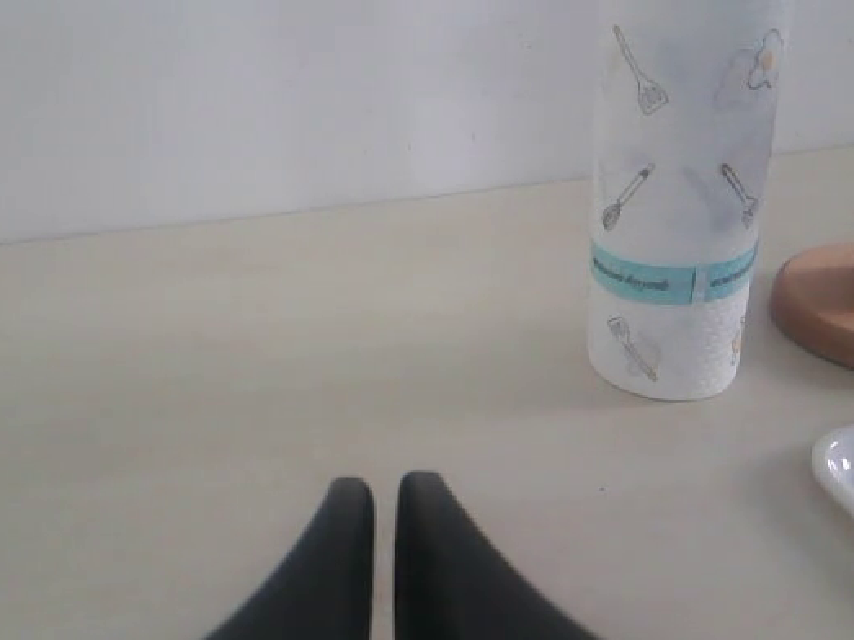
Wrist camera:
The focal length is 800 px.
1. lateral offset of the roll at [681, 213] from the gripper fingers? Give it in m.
right by 0.13
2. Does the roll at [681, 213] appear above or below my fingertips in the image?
above
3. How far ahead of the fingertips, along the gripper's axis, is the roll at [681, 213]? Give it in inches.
10
